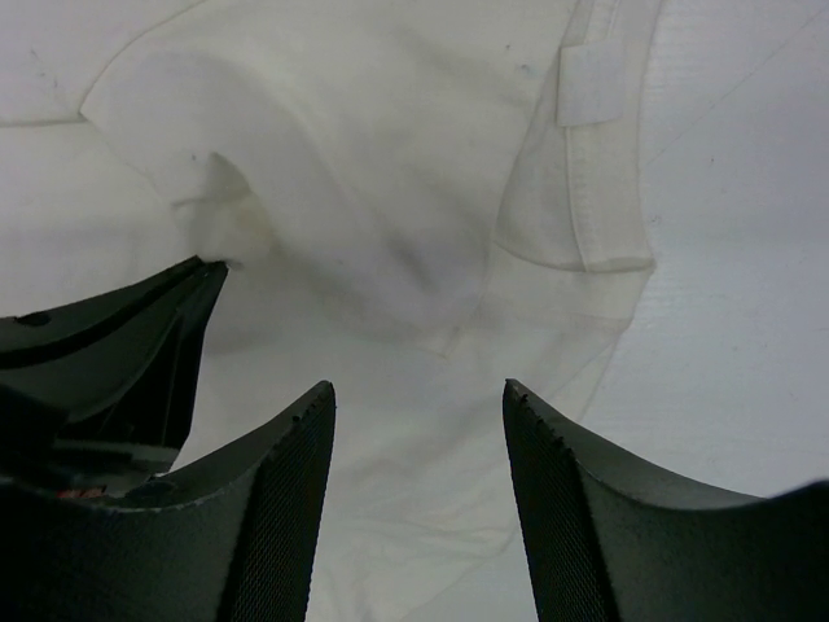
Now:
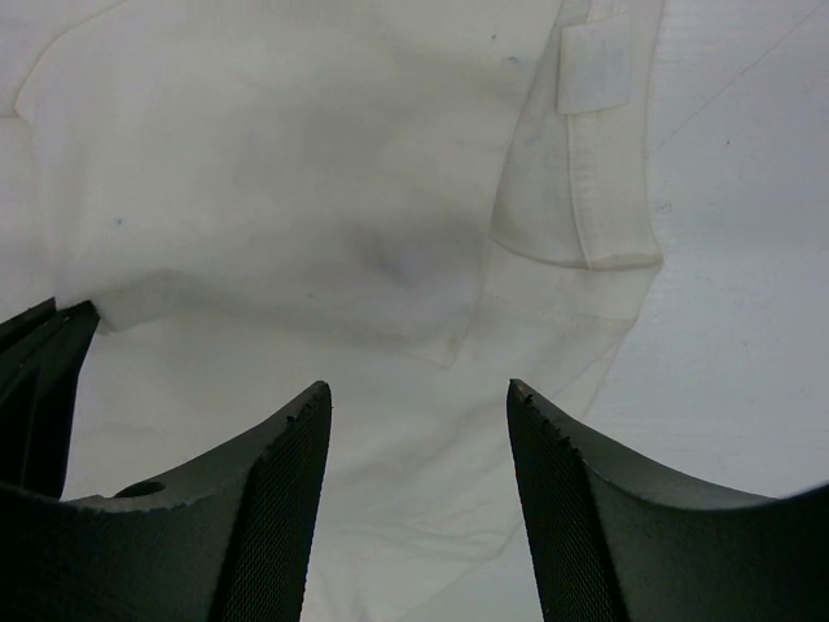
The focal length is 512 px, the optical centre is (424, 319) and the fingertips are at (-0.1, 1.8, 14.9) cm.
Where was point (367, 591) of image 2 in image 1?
[372, 589]
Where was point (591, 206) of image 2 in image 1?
[588, 213]
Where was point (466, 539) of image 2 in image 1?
[470, 536]
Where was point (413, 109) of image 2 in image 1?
[433, 115]
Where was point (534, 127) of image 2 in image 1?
[537, 137]
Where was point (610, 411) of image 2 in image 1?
[607, 413]
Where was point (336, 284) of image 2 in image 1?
[356, 282]
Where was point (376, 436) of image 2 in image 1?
[385, 432]
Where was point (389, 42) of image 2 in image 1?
[413, 52]
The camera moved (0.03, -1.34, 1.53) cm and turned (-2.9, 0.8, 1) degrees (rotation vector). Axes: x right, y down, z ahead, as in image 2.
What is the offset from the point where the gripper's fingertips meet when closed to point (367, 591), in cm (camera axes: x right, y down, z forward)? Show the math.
Same point in image 1: (372, 589)
Lens distortion: small
Corrected for the turn = (372, 589) rotated by (2.9, -0.8, -1) degrees = (371, 558)
Parallax in y = 558 − 591 = -33 px
Pixels from centre = 558 − 319 = 239 px
Depth = (focal length × move down − pixels from centre × move ahead) / parallax = (512 × (-1.34) − 239 × 1.53) / (-33) = (-686.08 − 365.67) / (-33) = -1051.75 / (-33) = 31.9 cm
Right of the camera ≈ -3.6 cm
Down from the camera ≈ 17.2 cm
From the fingertips = (right, down, depth) − fingertips = (-3.6, 17.2, 31.9) − (-0.1, 1.8, 14.9) = (-3.5, 15.4, 17.0) cm
If I closed now, would that point be between the fingertips? no
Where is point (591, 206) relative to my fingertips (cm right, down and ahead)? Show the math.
Same point in image 1: (588, 213)
Lens distortion: small
Corrected for the turn = (588, 213) rotated by (2.9, -0.8, -1) degrees = (580, 183)
Parallax in y = 183 − 206 = -23 px
Pixels from centre = 183 − 319 = -136 px
Depth = (focal length × move down − pixels from centre × move ahead) / parallax = (512 × (-1.34) − (-136) × 1.53) / (-23) = (-686.08 − (-208.08)) / (-23) = -478 / (-23) = 20.8 cm
Right of the camera = (x − centre x) × depth / focal length = (591 − 424) × 20.8 / 512 = 6.8 cm
Down from the camera = (y − centre y) × depth / focal length = (206 − 319) × 20.8 / 512 = -4.6 cm
From the fingertips = (right, down, depth) − fingertips = (6.8, -4.6, 20.8) − (-0.1, 1.8, 14.9) = (6.9, -6.4, 5.9) cm
If I closed now, would that point be between the fingertips? no
